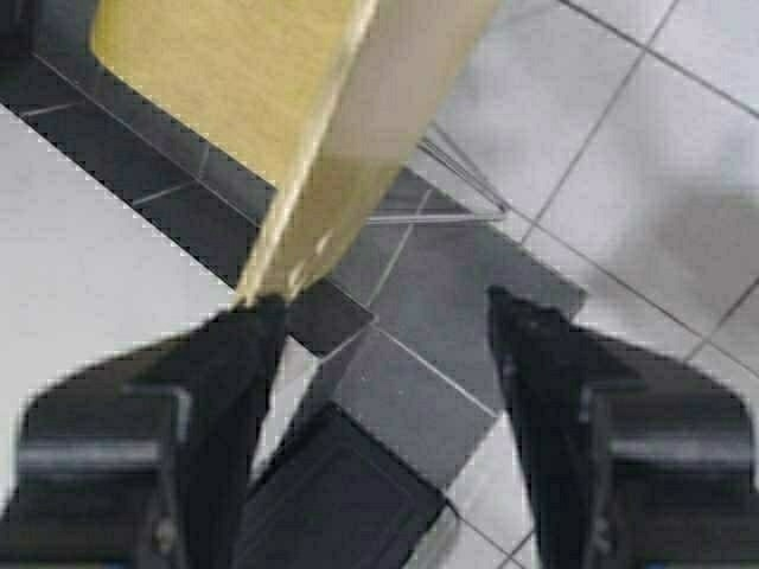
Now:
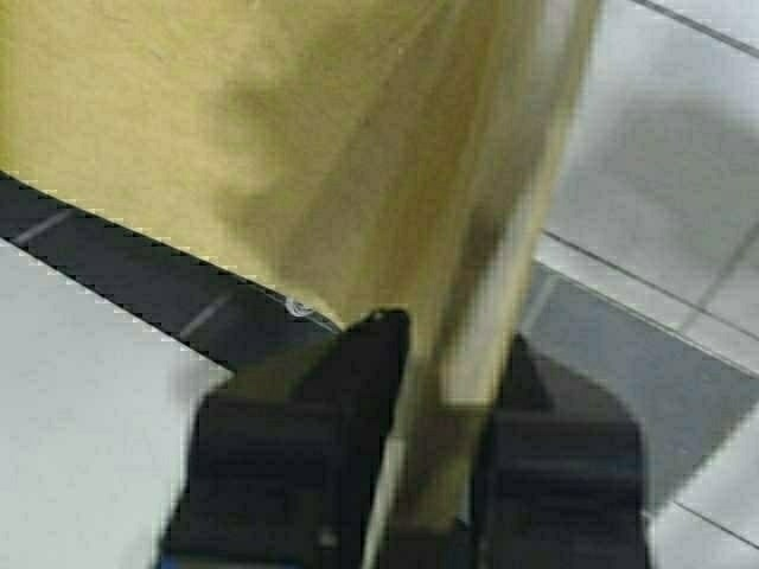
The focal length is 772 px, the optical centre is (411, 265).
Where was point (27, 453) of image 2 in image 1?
[40, 286]
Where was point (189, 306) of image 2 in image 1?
[187, 217]
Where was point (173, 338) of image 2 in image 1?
[169, 235]
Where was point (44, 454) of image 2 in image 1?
[53, 290]
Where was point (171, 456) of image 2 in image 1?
[150, 313]
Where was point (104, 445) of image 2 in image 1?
[100, 294]
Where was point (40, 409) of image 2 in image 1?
[55, 260]
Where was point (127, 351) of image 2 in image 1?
[130, 237]
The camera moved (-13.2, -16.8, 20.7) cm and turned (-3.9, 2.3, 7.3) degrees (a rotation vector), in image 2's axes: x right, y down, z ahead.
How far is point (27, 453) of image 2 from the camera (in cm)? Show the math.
In image 1: (40, 286)
Lens distortion: small
With the camera's turn undone = (40, 286) rotated by (3.9, -2.3, -7.3) degrees = (4, 283)
Parallax in y = 283 - 453 = -170 px
Pixels from centre = 283 - 265 = 18 px
Depth = (focal length × move down - pixels from centre × move ahead) / parallax = (772 × (-16.8) - 18 × 20.7) / (-170) = (-12969.6 - 372.6) / (-170) = -13342.2 / (-170) = 78.5 cm
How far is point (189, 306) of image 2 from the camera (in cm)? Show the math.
In image 1: (187, 217)
Lens distortion: small
With the camera's turn undone = (187, 217) rotated by (3.9, -2.3, -7.3) degrees = (144, 195)
Parallax in y = 195 - 306 = -111 px
Pixels from centre = 195 - 265 = -70 px
Depth = (focal length × move down - pixels from centre × move ahead) / parallax = (772 × (-16.8) - (-70) × 20.7) / (-111) = (-12969.6 - (-1449)) / (-111) = -11520.6 / (-111) = 103.8 cm
